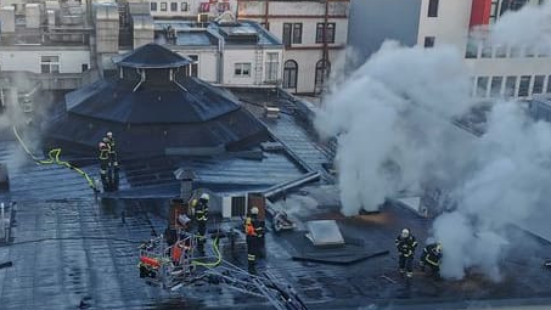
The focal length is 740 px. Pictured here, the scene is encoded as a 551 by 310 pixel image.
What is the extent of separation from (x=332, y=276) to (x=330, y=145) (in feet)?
51.3

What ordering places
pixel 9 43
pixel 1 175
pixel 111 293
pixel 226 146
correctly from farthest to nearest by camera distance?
pixel 9 43
pixel 226 146
pixel 1 175
pixel 111 293

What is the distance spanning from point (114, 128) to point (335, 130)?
1011 cm

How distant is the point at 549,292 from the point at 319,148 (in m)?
16.7

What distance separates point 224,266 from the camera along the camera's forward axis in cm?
2232

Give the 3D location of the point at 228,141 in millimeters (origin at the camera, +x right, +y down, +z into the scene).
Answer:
(-2234, -627, 34403)

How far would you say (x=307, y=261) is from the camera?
2349 centimetres

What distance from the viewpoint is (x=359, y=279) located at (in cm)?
2244

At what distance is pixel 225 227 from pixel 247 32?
1261 inches

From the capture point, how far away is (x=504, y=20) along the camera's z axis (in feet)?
192

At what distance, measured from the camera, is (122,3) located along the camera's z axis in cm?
5835

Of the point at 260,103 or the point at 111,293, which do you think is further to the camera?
the point at 260,103

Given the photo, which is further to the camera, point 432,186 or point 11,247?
point 432,186

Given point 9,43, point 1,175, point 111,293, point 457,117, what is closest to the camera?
point 111,293

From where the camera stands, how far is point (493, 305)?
21.3 metres

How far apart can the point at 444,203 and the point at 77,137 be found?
16.8 m

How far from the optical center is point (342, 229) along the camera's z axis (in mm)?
26464

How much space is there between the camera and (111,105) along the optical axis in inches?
1377

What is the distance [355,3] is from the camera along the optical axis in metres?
71.0

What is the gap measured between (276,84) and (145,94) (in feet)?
63.0

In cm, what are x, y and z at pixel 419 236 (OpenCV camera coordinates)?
(498, 284, 2599)

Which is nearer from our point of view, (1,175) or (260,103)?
(1,175)

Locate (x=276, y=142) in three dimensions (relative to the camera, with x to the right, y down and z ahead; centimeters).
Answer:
(4, -60, 3615)
